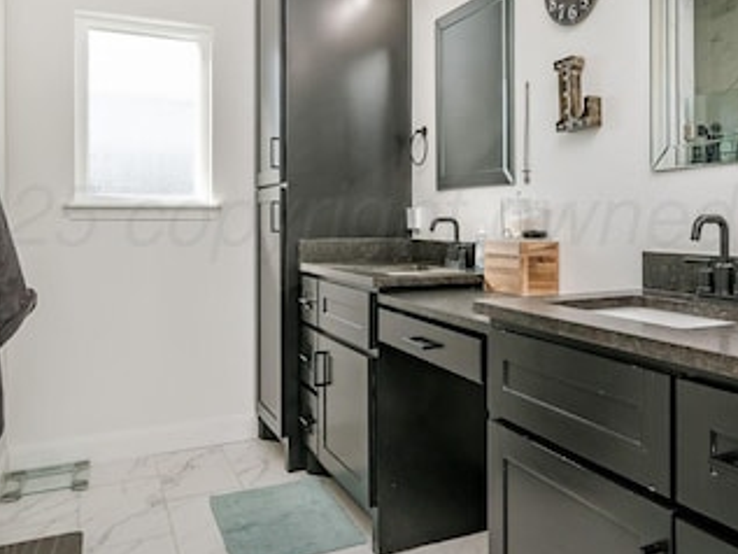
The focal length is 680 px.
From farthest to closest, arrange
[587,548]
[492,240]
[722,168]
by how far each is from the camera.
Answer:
[492,240] > [722,168] > [587,548]

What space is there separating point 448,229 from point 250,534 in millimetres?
1403

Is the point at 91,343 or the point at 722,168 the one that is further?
the point at 91,343

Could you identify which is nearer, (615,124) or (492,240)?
(615,124)

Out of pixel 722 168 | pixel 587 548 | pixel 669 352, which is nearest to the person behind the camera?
pixel 669 352

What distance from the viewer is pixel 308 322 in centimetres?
300

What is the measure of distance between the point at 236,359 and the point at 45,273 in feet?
3.15

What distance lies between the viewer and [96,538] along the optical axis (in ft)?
8.60

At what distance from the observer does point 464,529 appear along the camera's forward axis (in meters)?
2.47

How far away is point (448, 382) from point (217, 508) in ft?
3.54

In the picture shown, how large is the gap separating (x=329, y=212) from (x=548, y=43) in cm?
128

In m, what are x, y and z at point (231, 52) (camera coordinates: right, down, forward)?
(-0.68, -1.14, 3.47)

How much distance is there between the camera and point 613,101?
6.32 ft

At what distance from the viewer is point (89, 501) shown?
116 inches

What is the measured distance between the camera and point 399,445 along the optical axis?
7.72ft

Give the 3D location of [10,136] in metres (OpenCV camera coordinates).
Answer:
(-1.56, -0.64, 3.19)

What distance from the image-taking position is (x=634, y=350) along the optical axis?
110cm

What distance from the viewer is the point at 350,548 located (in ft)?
7.96

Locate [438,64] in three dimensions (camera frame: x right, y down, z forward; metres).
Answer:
(0.32, -0.94, 2.93)

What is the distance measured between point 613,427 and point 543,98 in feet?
4.60

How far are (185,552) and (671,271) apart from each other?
184 cm

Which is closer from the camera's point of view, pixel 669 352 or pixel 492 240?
pixel 669 352

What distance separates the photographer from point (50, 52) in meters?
3.19
